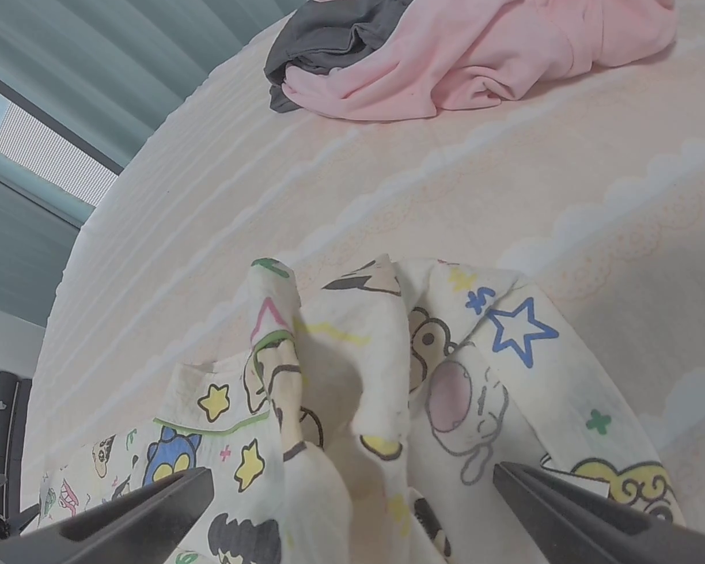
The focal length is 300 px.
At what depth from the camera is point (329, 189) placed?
7.57 inches

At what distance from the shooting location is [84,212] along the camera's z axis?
133.5 cm

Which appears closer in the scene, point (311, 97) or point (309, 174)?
point (309, 174)

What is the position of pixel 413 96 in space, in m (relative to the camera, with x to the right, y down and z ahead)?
(0.040, -0.122, 0.181)

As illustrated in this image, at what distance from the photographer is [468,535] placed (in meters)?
0.07

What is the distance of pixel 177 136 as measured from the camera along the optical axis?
0.61m

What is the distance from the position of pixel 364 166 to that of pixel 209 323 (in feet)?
0.48

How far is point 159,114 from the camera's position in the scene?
1.17m

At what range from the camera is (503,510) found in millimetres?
73

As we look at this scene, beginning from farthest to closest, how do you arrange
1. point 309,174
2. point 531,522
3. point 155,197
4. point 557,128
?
point 155,197 → point 309,174 → point 557,128 → point 531,522

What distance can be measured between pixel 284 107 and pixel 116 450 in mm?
372

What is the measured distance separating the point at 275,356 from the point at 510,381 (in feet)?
0.26

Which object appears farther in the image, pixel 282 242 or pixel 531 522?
pixel 282 242

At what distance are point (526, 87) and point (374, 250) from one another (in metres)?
0.13

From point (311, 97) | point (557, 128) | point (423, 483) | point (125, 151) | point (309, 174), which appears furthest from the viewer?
point (125, 151)

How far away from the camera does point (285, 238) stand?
19.1 cm

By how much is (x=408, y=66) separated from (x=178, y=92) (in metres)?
1.45

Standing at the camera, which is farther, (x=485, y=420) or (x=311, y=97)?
(x=311, y=97)

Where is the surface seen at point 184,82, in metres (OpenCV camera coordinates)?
(-0.733, -0.914, 1.103)

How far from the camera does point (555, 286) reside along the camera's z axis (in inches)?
3.97

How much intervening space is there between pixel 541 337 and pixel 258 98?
0.45 m

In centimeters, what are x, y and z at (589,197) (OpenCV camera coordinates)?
(10.2, -3.9, 10.9)

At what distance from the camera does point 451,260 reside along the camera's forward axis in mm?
127
